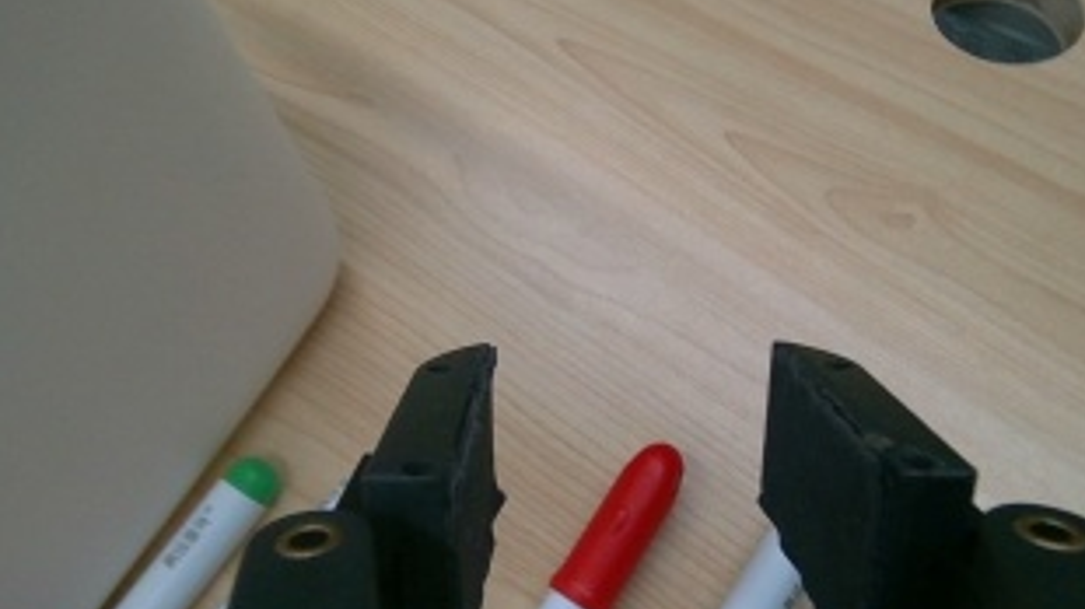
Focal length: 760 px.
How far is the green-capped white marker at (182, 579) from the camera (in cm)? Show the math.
Actual span: about 1.4 cm
Endpoints: (154, 557), (198, 592)
Span in the image = sqrt((198 - 154)^2 + (592 - 557)^2) = 56 px
Distance from the camera = focal length * actual span / span in the image = 760 * 1.4 / 56 = 19.0 cm
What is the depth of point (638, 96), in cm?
26.6
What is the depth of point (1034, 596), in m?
0.061
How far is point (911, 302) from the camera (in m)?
0.221
